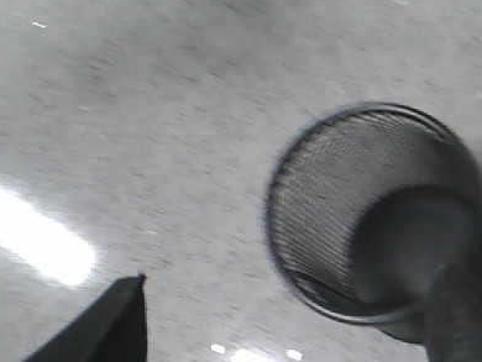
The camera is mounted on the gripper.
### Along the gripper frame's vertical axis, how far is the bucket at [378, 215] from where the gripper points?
down 7.5cm

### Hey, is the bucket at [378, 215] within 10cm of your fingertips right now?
nope

